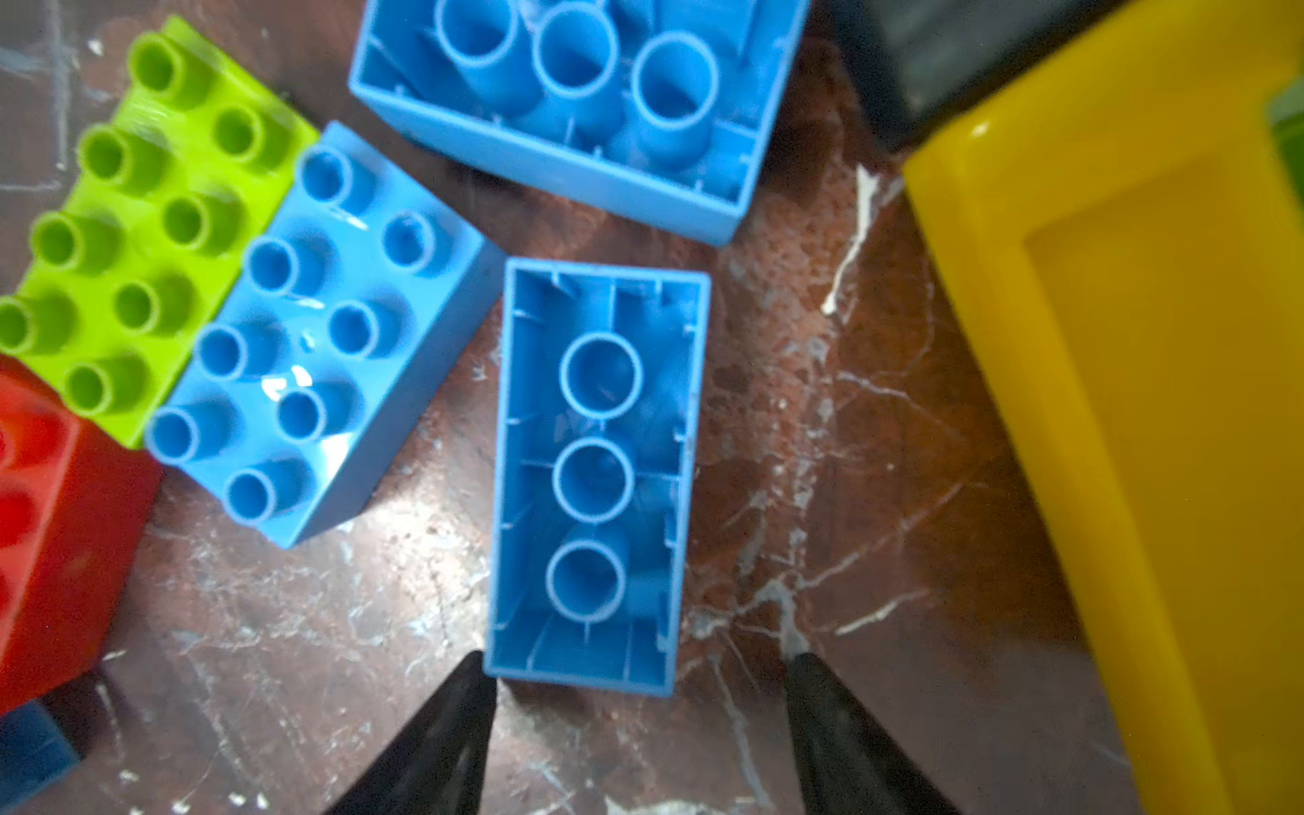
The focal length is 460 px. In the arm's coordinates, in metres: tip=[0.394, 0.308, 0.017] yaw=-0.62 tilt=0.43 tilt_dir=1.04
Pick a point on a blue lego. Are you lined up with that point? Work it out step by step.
Blue lego: at (369, 286)
Where the gripper would land: (640, 657)
Offset right in the picture ≈ -0.046 m
Offset up in the picture ≈ 0.070 m
Picture right, in the arm's axes = (cos(yaw), sin(yaw)) = (cos(-0.62), sin(-0.62)) = (0.814, -0.581)
Picture up, in the arm's axes = (-sin(yaw), cos(yaw)) = (0.581, 0.814)
Move = offset right × picture right + offset up × picture up = -0.046 × (0.814, -0.581) + 0.070 × (0.581, 0.814) = (0.003, 0.084) m
New position = tip + move = (0.394, 0.308) + (0.003, 0.084) = (0.397, 0.392) m
Length of the move = √(0.003² + 0.084²) = 0.084 m
Lined up (within 0.02 m)? 0.084 ≥ 0.02, so no
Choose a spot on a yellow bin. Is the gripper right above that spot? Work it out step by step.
Yellow bin: at (1111, 210)
Where the gripper would land: (640, 657)
Offset right in the picture ≈ 0.052 m
Offset up in the picture ≈ 0.072 m
Picture right, in the arm's axes = (cos(yaw), sin(yaw)) = (cos(-0.62), sin(-0.62)) = (0.814, -0.581)
Picture up, in the arm's axes = (-sin(yaw), cos(yaw)) = (0.581, 0.814)
Move = offset right × picture right + offset up × picture up = 0.052 × (0.814, -0.581) + 0.072 × (0.581, 0.814) = (0.084, 0.028) m
New position = tip + move = (0.394, 0.308) + (0.084, 0.028) = (0.478, 0.336) m
Length of the move = √(0.084² + 0.028²) = 0.089 m
Lined up (within 0.02 m)? 0.089 ≥ 0.02, so no
